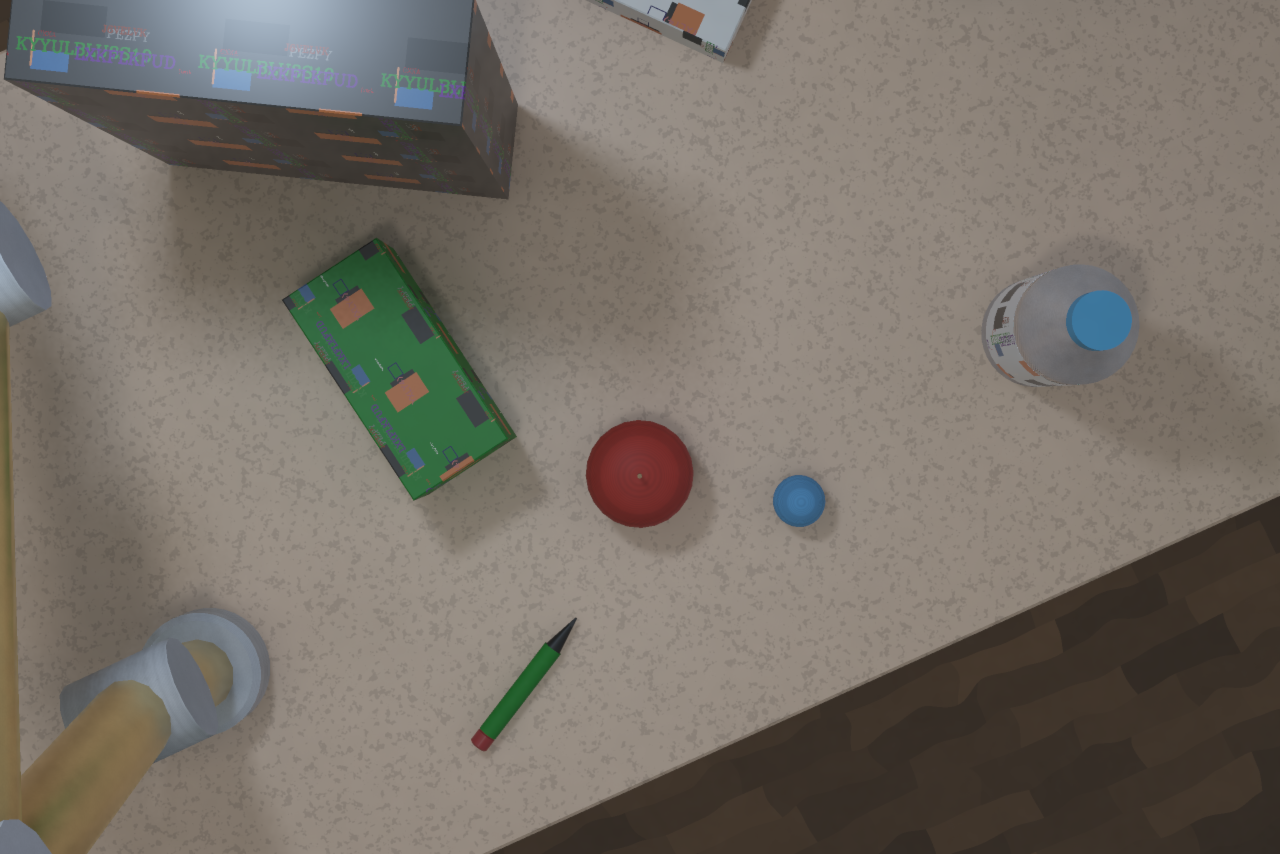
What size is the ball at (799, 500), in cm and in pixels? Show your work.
Actual size ≈ 2.9 cm
Edge pixels: (799, 475), (799, 526)
Size in pixels = 526 - 475 = 51 px
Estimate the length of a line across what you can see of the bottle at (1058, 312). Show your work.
Actual size ≈ 6.0 cm
Edge pixels: (1056, 269), (1063, 385)
Size in pixels = √((1063 - 1056)² + (385 - 269)²) = 116 px
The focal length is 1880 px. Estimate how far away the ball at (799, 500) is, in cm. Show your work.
Depth = focal length · actual size / size in pixels = 1880 · 2.9 / 51 = 106.9 cm
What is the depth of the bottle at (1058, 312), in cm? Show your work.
Depth = focal length · actual size / size in pixels = 1880 · 6.0 / 116 = 97.2 cm
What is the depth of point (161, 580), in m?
1.095
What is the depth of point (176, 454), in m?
1.094
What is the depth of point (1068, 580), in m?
1.094
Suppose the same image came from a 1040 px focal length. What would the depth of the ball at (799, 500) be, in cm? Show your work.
Depth = focal length · actual size / size in pixels = 1040 · 2.9 / 51 = 59.1 cm
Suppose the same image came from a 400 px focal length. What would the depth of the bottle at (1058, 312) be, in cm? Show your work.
Depth = focal length · actual size / size in pixels = 400 · 6.0 / 116 = 20.7 cm
